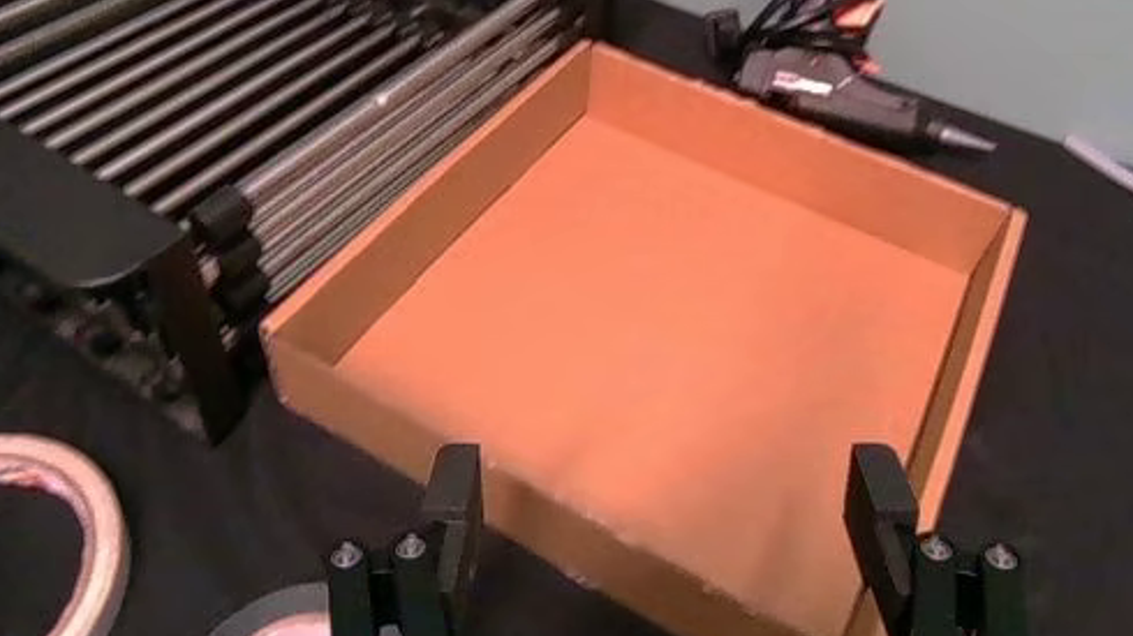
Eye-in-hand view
Operator: What does the brown box measure across?
Robot: 7.9 in
